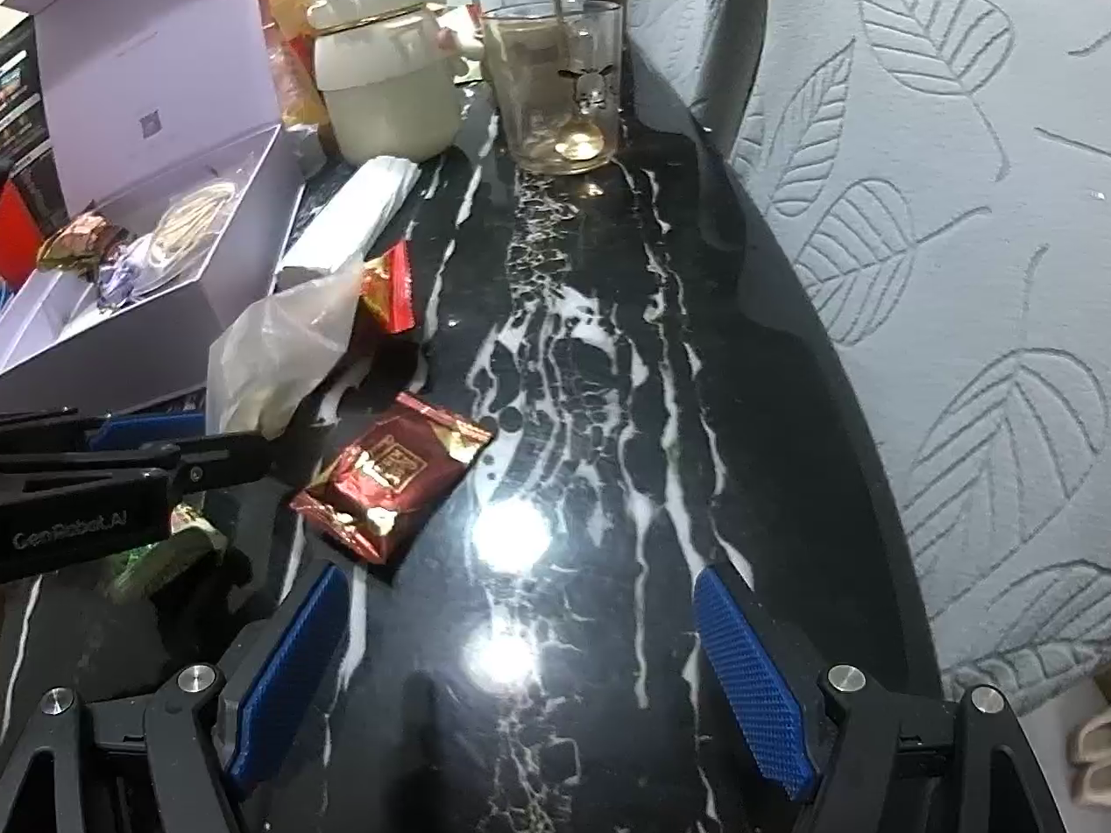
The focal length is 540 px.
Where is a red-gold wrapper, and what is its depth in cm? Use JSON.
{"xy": [384, 486], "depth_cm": 17.5}
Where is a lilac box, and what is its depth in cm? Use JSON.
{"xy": [150, 44], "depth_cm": 27.4}
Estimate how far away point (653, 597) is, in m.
0.153
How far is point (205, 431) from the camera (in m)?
0.192
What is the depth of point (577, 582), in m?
0.160
